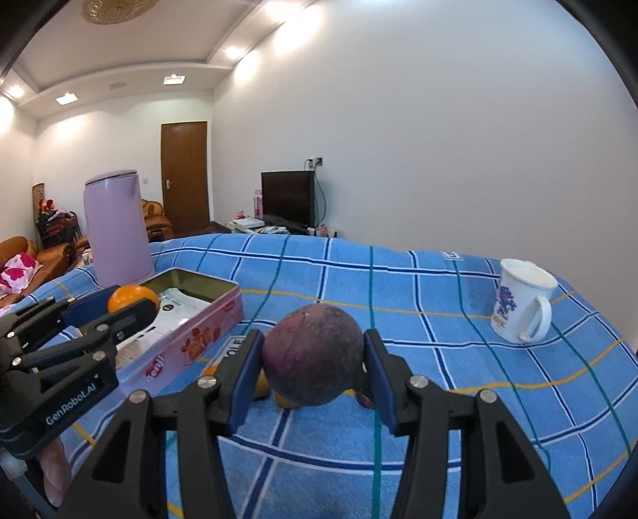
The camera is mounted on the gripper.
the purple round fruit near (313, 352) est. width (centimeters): 4.6
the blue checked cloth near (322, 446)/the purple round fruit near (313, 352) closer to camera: purple round fruit
